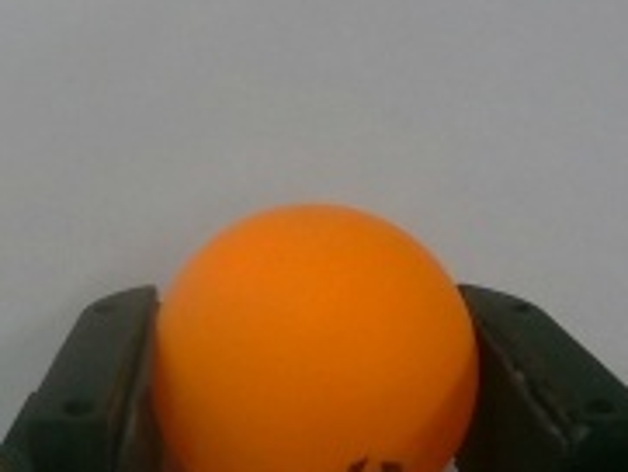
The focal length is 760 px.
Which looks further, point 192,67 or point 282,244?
point 192,67

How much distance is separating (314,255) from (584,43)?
136mm

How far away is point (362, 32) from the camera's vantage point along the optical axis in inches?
6.67

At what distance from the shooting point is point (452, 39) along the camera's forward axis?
0.572ft

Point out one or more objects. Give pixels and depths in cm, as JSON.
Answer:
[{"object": "orange ping-pong ball", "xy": [314, 366], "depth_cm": 6.7}]

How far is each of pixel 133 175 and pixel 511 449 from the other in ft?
0.27

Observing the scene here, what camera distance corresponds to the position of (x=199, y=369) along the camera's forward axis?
0.07 metres

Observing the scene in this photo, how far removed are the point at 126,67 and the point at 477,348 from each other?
9.6cm

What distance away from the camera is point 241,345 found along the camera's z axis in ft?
0.22

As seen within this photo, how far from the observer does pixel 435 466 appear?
7.7 centimetres

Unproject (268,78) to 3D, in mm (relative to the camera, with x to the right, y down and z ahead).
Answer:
(-10, -32, 155)

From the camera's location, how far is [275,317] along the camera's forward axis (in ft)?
0.22

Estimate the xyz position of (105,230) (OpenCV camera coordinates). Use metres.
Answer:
(-0.035, -0.001, 0.125)

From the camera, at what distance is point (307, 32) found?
166 mm

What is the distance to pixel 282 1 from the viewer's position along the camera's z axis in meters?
0.17

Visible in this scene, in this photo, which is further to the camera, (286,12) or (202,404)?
(286,12)

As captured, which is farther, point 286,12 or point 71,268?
point 286,12

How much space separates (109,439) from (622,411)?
46mm
